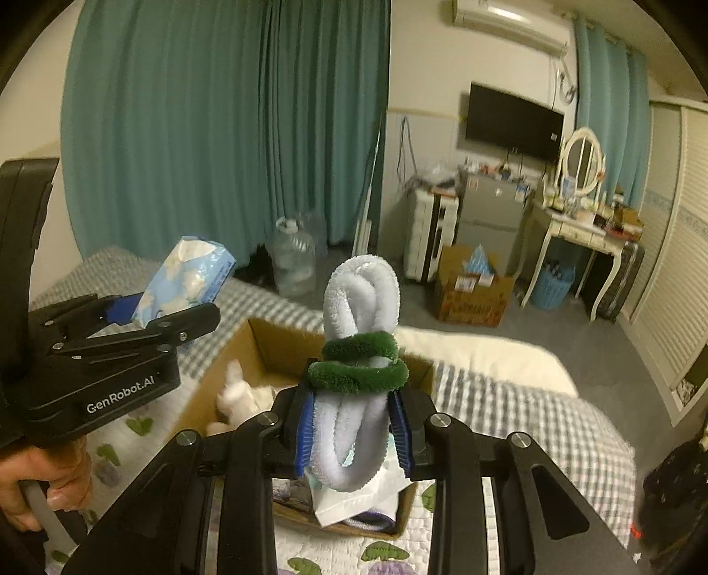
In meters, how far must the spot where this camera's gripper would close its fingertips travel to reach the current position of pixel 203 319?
0.09

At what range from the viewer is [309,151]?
6.136ft

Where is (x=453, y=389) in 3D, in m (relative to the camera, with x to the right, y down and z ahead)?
(0.143, 0.132, 0.360)

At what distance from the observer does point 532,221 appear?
5.154 ft

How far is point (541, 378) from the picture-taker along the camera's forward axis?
42.3 centimetres

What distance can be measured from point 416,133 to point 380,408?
1.97 metres

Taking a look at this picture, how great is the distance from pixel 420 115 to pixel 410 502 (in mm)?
2011

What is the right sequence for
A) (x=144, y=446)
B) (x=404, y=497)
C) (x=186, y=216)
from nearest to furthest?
1. (x=404, y=497)
2. (x=144, y=446)
3. (x=186, y=216)

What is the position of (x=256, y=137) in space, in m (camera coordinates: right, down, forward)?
(-0.716, -1.182, 1.676)

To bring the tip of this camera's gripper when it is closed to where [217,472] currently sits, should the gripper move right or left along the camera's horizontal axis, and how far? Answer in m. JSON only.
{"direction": "left", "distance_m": 0.040}

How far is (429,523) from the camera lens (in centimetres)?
21.8

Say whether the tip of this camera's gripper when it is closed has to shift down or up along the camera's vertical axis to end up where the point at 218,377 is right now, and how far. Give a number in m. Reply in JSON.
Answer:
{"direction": "down", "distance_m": 0.048}

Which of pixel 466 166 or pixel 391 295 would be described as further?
pixel 466 166

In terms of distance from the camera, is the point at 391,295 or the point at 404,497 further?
the point at 404,497

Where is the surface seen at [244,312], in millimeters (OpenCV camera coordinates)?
(-192, 26, 451)

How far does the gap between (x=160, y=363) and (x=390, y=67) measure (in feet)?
6.90

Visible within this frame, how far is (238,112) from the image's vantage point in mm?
1377

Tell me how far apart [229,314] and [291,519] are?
1.205 feet

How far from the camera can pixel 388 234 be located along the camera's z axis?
2.07 metres

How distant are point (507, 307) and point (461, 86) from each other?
5.141 ft

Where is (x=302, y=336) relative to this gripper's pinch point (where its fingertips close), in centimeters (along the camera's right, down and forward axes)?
(-5.7, 0.6, 16.2)

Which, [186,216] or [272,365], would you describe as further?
[186,216]

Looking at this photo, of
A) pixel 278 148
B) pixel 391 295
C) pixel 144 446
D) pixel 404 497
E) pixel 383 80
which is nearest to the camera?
pixel 391 295

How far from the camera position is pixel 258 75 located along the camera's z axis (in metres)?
1.42

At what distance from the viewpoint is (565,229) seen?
50.88 inches

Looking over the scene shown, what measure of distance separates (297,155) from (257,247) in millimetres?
790

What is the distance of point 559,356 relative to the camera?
4.219 ft
